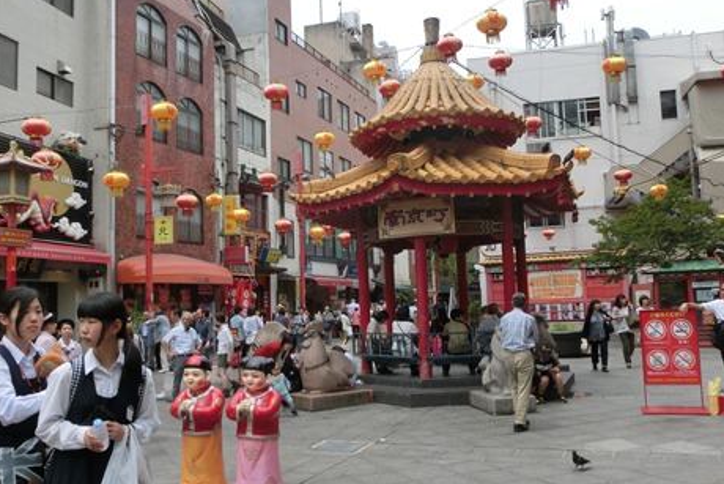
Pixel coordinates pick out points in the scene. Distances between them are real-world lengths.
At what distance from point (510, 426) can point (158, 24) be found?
2019 cm

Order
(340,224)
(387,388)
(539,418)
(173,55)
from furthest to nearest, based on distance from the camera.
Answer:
(173,55) → (340,224) → (387,388) → (539,418)

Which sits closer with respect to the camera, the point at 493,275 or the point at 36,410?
the point at 36,410

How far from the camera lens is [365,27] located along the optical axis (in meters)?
52.3

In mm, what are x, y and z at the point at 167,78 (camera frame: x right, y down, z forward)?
(-6793, -5719, 24578)

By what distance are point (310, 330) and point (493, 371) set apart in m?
3.37

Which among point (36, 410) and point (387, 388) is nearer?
point (36, 410)

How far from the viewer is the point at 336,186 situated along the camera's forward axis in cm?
1268

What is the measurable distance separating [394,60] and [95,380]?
176 feet

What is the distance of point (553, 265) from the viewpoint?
1013 inches

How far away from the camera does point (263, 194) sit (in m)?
31.6

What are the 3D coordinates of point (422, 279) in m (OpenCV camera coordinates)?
(0.99, 0.62, 11.78)

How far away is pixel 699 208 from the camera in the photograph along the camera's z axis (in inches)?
932

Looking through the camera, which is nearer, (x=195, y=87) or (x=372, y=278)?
(x=195, y=87)

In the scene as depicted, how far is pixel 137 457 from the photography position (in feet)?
10.8

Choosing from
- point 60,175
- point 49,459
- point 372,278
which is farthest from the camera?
point 372,278

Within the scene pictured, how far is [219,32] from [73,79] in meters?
11.0

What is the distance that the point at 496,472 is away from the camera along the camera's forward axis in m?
7.05

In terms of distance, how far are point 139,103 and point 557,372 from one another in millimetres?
16568

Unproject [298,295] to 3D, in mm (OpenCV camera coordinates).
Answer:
(-3167, 2643, 35123)

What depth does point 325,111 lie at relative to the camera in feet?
131

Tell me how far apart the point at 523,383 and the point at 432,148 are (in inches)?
185

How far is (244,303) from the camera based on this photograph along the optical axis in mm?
26959
